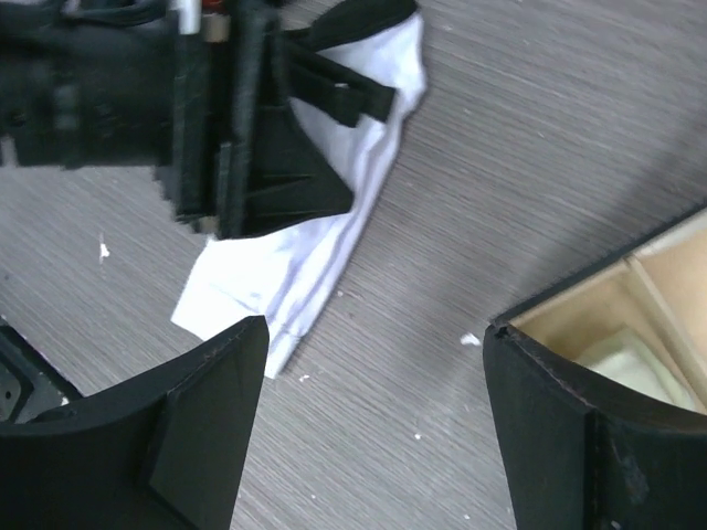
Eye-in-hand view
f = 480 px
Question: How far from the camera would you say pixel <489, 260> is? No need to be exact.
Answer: ~0.26 m.

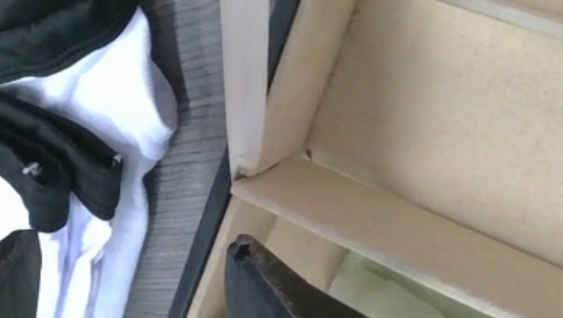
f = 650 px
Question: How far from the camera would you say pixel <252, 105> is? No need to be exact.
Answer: ~0.15 m.

